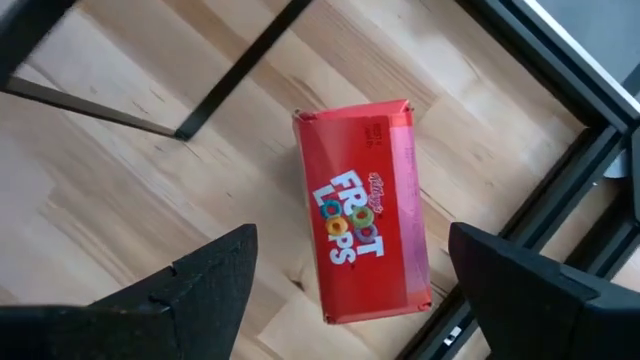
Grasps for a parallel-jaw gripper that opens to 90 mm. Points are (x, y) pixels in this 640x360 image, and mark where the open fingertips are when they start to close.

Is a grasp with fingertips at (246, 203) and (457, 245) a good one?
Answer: Yes

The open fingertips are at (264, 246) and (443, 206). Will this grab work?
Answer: Yes

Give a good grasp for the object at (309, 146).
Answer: [[279, 218], [426, 195]]

